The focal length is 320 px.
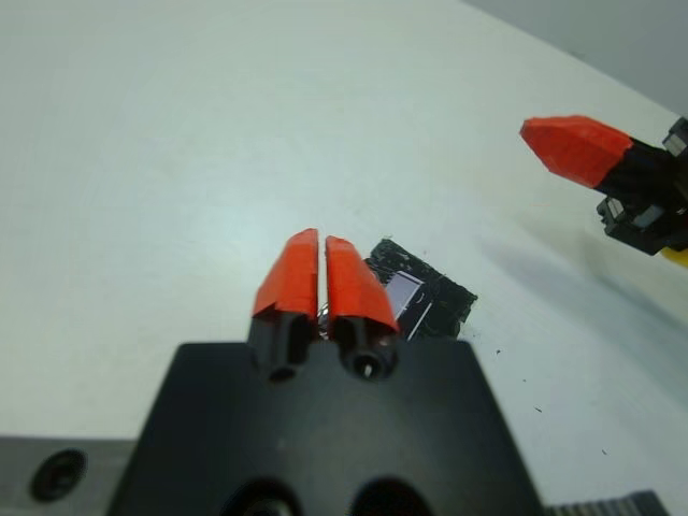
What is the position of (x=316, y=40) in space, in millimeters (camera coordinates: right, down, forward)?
(-8, -275, 384)

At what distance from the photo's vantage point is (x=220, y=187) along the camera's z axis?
8.51 inches

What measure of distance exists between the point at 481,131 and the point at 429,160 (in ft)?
0.31

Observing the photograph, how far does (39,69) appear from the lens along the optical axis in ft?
0.84

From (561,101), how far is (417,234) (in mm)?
370

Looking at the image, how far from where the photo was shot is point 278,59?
1.106ft

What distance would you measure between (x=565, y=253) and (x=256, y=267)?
22.8 cm

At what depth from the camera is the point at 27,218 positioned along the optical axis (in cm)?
17.6

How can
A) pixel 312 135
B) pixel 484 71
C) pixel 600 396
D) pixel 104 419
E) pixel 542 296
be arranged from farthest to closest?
pixel 484 71
pixel 312 135
pixel 542 296
pixel 600 396
pixel 104 419

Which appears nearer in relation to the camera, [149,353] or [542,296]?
[149,353]

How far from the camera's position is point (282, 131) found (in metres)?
0.27

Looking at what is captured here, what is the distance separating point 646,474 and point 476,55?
1.673ft

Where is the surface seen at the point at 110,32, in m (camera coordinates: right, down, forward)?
(-0.210, -0.234, 0.312)

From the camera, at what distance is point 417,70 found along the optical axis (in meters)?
0.39

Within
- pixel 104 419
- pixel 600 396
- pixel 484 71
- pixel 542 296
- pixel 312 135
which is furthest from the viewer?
pixel 484 71

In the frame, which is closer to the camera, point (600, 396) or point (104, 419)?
point (104, 419)

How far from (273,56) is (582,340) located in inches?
14.62

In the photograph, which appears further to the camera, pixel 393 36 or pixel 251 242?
pixel 393 36

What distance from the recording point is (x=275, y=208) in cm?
21.4

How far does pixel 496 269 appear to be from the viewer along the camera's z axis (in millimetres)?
218

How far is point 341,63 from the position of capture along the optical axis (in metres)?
0.36

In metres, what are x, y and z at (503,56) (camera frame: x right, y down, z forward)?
(0.269, -0.320, 0.478)

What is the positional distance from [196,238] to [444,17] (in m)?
0.60
